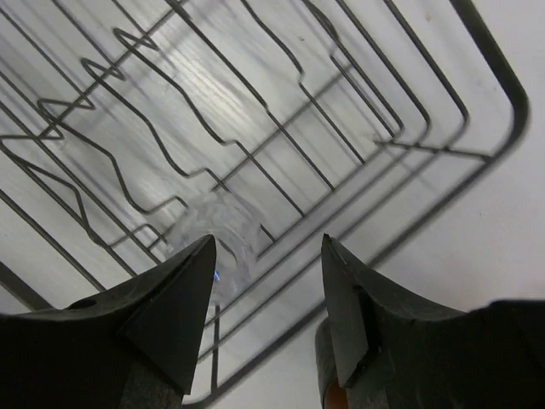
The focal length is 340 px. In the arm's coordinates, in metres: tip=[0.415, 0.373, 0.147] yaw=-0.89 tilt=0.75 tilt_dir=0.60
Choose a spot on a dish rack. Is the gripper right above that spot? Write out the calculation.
Dish rack: pixel (318, 110)
Spot straight below the gripper: (262, 205)
Error right in the image: about 0.045 m
Error up in the image: about 0.077 m
Image right, in the arm's axes = (cos(yaw), sin(yaw)) = (cos(-0.89), sin(-0.89)) = (0.629, -0.777)
Image up, in the arm's axes = (-sin(yaw), cos(yaw)) = (0.777, 0.629)
Move = error right * image right + error up * image up = 0.045 * (0.629, -0.777) + 0.077 * (0.777, 0.629) = (0.088, 0.013) m
Target = tip + move = (0.415, 0.373) + (0.088, 0.013) = (0.503, 0.386) m
Length of the move = sqrt(0.088^2 + 0.013^2) = 0.089 m
Lined up (within 0.02 m)? 0.089 >= 0.02, so no
